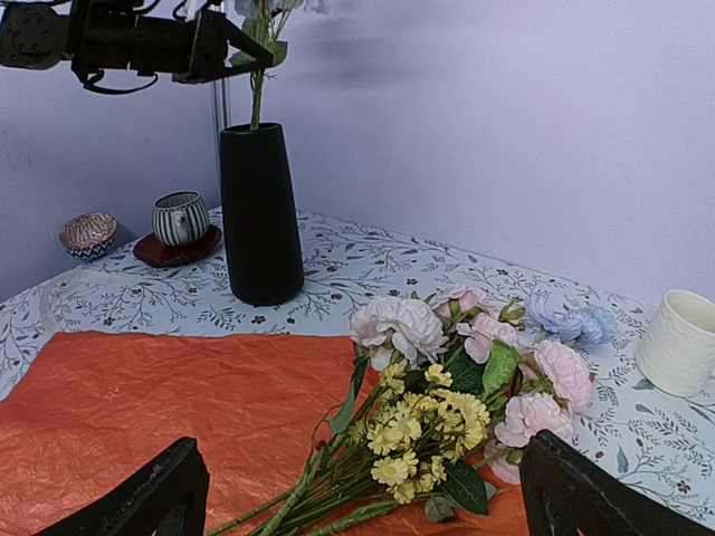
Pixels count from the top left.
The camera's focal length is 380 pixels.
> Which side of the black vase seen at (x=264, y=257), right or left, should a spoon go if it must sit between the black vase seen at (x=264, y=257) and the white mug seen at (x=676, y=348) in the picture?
right
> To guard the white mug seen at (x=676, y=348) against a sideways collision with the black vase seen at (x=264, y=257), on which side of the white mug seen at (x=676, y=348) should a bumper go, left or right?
left
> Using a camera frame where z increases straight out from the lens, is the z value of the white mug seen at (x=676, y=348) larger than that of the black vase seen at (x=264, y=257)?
no
